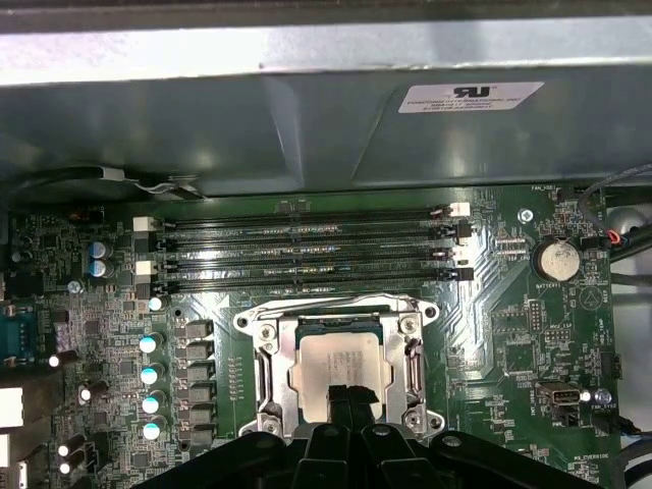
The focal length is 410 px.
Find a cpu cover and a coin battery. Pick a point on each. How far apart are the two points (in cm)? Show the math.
Cpu cover: at (272, 367), depth: about 19.7 cm
Coin battery: at (557, 259), depth: about 20.1 cm
Gap across the image: about 15.2 cm
Depth gap = 20.1 - 19.7 = 0.4 cm
Total distance = sqrt(gap across the image^2 + depth gap^2) = sqrt(15.2^2 + 0.4^2) = 15.2 cm
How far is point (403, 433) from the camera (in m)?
0.116
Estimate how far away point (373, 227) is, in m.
0.203
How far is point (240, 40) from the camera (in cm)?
5.5
